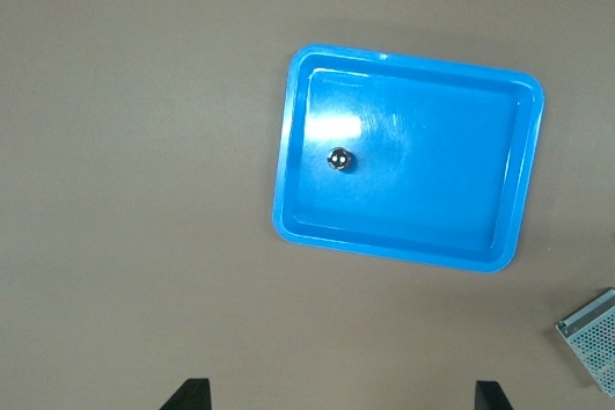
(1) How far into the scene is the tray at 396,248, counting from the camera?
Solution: about 617 mm
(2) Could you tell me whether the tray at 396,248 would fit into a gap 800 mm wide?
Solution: yes
